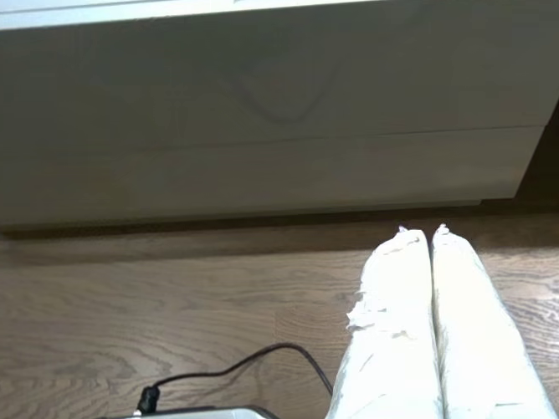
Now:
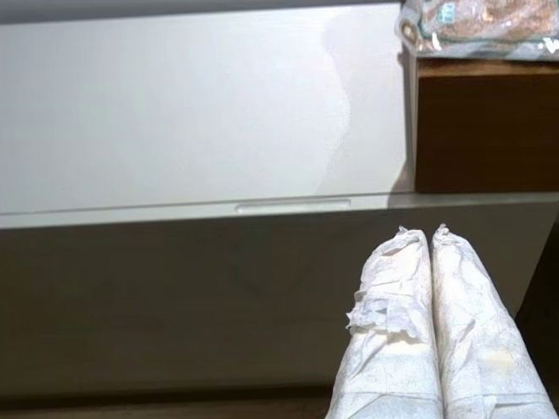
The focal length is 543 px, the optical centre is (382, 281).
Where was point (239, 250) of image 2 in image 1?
[243, 55]
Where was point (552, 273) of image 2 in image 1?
out of view
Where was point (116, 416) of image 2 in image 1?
[141, 243]
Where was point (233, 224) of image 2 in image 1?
[233, 22]
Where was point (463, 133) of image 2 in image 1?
out of view
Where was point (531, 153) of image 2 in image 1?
out of view
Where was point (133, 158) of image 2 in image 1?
out of view
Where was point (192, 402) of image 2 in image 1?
[213, 230]
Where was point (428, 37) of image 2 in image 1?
out of view
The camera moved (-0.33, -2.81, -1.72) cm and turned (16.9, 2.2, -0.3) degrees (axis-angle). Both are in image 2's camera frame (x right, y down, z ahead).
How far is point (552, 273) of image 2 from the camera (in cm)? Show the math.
Match in image 1: out of view, so can't triangulate
Estimated depth ≈ 120.8 cm
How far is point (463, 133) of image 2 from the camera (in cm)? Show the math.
Match in image 1: out of view, so can't triangulate
Estimated depth ≈ 48.9 cm
